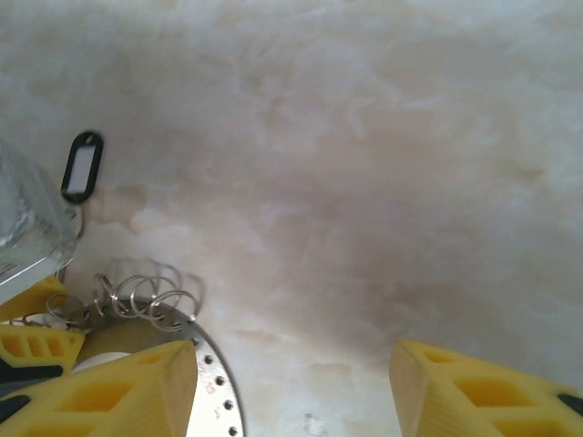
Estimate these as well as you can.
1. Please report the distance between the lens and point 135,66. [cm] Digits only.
23.4
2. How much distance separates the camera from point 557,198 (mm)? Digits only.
163
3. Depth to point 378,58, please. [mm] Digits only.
199
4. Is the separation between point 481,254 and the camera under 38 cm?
Yep.
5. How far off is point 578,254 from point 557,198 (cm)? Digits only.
2.7
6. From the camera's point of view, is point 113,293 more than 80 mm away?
Yep.
